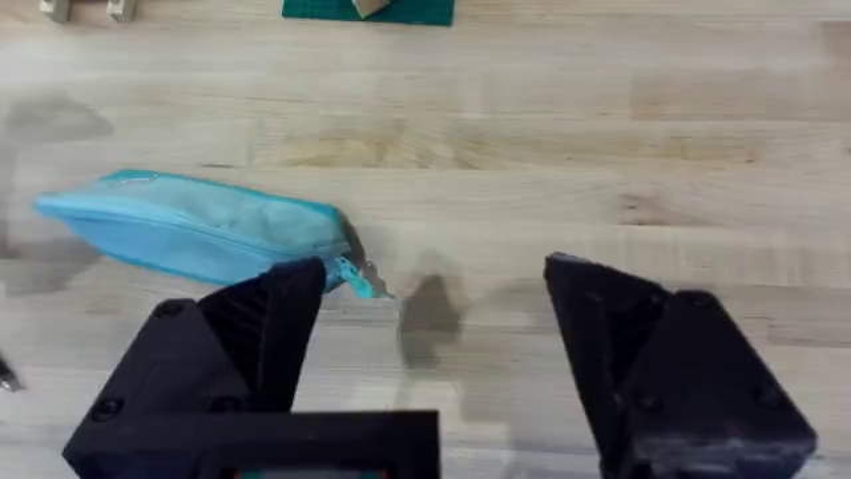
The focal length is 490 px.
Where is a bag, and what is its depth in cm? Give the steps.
Position in the image: (196, 228)
Edges: (37, 197), (346, 258)
Size in pixels = √((346 - 37)² + (258 - 197)²) = 315 px
True size ≈ 22.5 cm
Depth = focal length · true size / size in pixels = 490 · 22.5 / 315 = 35.0 cm
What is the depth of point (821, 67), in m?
0.41
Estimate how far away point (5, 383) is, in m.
0.41
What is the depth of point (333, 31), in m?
0.45
